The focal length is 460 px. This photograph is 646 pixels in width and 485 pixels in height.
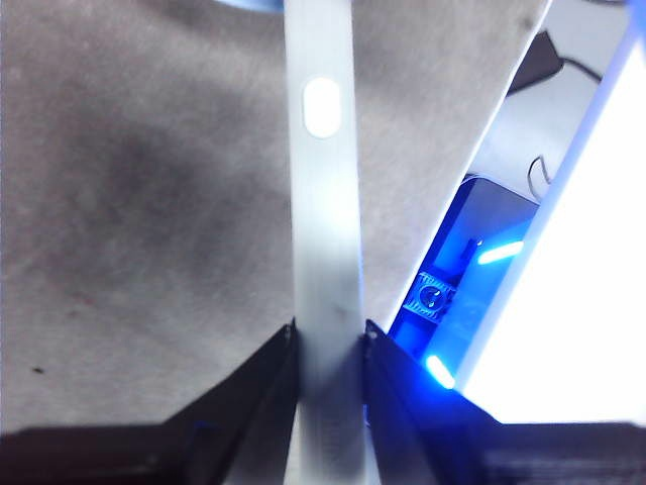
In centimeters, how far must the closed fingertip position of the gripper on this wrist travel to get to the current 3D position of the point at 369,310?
11.5

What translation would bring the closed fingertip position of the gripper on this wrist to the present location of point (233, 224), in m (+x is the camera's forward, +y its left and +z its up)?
(0.114, 0.052, 0.037)

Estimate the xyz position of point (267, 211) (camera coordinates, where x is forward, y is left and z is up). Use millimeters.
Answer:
(247, 34, 17)

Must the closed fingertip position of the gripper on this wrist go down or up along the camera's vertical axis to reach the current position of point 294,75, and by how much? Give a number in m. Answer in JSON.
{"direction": "up", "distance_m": 0.069}

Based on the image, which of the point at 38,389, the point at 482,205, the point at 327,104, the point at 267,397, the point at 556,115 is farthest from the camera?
the point at 556,115

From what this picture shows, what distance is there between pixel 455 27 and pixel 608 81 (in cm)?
9.6

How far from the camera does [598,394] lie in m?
0.252

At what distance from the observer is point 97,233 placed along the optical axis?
24.3cm

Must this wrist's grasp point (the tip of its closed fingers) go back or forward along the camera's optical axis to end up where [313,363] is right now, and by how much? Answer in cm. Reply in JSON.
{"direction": "back", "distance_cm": 1.8}

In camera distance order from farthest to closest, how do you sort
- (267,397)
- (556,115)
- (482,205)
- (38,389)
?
(556,115)
(482,205)
(38,389)
(267,397)

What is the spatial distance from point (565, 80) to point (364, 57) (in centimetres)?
98.3

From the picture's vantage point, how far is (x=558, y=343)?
0.251 metres

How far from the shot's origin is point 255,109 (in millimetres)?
251

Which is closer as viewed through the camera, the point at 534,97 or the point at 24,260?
the point at 24,260

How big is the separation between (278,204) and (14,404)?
0.171 meters

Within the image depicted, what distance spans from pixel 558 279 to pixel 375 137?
0.416 feet

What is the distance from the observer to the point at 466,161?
0.252 metres

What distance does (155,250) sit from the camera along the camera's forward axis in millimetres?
244

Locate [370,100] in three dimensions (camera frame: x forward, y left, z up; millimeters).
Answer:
(253, -22, 79)

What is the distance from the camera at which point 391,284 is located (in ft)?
0.809

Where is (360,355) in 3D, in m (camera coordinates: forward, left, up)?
(0.117, -0.008, -0.029)

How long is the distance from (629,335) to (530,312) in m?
0.057

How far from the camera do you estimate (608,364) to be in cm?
25.2

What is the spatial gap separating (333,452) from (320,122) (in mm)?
82

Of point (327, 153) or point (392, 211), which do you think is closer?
point (327, 153)

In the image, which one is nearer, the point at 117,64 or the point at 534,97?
the point at 117,64

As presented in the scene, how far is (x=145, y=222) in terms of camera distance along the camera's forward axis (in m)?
0.245
